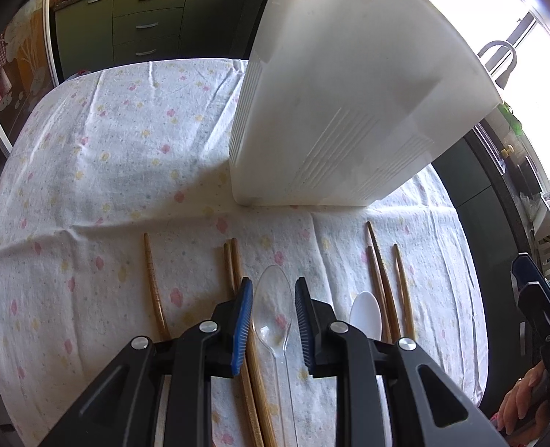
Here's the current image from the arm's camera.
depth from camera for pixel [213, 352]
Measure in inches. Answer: 2.7in
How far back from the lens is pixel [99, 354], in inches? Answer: 3.4in
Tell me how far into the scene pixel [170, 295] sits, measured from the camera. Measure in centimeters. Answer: 12.0cm
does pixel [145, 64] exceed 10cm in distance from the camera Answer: Yes
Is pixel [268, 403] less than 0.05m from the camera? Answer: No
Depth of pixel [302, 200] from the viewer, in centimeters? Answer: 16.5cm
